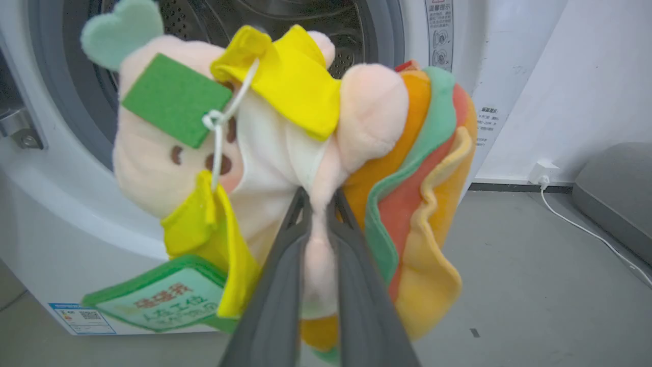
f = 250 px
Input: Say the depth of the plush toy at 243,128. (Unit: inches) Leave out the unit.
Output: 4
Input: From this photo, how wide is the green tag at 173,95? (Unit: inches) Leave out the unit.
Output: 1
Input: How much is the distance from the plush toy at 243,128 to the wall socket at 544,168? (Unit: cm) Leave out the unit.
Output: 136
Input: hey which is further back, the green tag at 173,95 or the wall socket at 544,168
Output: wall socket
